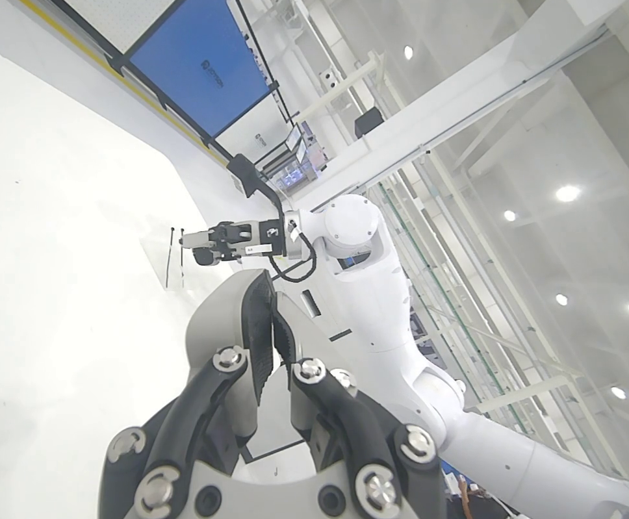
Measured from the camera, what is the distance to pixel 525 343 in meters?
4.45

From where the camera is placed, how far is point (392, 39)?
4335 millimetres

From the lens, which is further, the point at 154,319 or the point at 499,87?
the point at 499,87

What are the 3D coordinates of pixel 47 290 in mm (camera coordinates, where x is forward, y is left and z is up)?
(248, 260, -28)

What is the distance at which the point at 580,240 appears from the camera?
11.001 ft

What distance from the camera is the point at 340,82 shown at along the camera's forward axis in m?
4.48

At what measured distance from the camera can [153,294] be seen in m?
0.39

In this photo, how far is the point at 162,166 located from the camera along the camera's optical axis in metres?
0.64

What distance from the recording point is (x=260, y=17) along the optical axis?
4.36m

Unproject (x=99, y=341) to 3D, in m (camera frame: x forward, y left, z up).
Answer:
(0.270, 0.225, -0.085)

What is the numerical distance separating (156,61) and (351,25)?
11.408 ft

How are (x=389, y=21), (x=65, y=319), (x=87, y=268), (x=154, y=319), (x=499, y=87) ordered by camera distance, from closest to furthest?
(x=65, y=319)
(x=87, y=268)
(x=154, y=319)
(x=499, y=87)
(x=389, y=21)

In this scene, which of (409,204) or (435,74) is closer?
(435,74)

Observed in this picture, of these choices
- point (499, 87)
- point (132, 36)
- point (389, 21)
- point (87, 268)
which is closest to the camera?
point (87, 268)

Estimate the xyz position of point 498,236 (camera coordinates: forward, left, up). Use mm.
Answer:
(4390, -2403, 287)

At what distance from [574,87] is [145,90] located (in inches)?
136.42

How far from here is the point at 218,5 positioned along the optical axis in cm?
207.3

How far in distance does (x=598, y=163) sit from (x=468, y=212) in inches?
63.99

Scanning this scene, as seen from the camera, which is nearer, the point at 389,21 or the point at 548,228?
the point at 548,228

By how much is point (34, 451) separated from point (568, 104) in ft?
12.67

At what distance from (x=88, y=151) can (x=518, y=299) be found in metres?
5.04

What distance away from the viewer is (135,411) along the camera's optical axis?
26.3 cm

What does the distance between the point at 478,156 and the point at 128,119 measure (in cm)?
393.4
